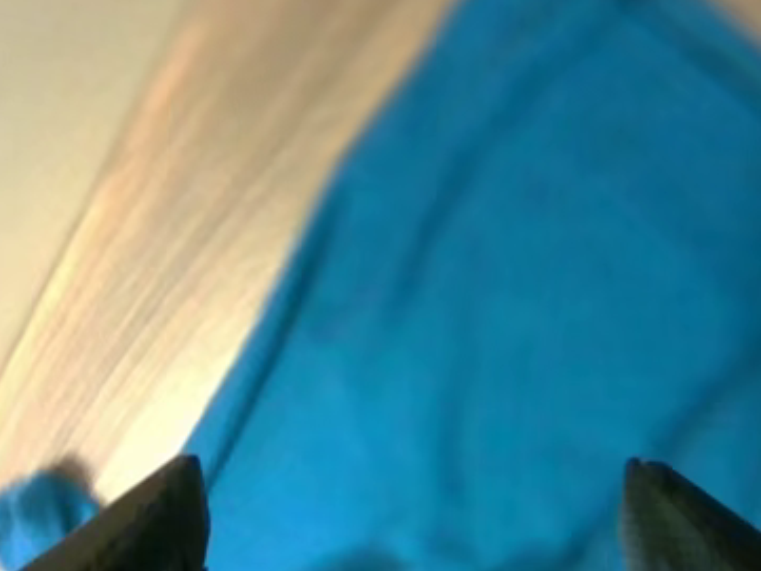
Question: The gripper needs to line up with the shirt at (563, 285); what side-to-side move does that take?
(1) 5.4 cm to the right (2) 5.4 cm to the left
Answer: 1

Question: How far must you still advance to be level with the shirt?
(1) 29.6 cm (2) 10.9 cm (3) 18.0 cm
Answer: 3

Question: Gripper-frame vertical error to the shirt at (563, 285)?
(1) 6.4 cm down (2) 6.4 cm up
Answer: 1

